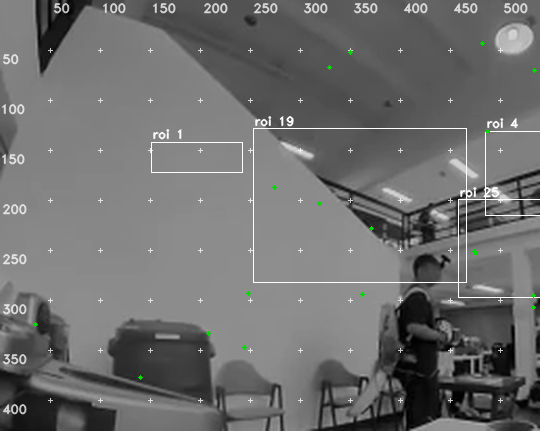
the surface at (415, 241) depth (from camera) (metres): 5.61
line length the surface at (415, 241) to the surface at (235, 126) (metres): 4.13
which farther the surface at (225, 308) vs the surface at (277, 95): surface at (277, 95)
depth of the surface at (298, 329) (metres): 2.80
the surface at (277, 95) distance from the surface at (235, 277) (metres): 4.83
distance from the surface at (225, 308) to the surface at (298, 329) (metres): 0.69
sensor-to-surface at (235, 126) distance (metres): 3.11
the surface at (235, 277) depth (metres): 2.73
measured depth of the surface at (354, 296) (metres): 3.14
